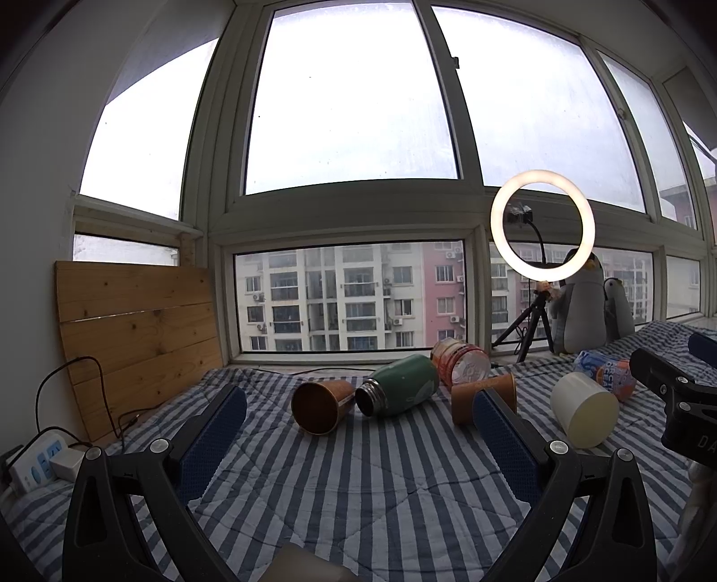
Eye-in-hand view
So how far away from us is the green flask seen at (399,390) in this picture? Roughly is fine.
Approximately 374 millimeters
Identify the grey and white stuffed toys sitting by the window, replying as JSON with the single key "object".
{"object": "penguin plush toys"}
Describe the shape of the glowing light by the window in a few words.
A round ring
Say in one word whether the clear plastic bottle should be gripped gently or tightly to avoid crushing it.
Gently
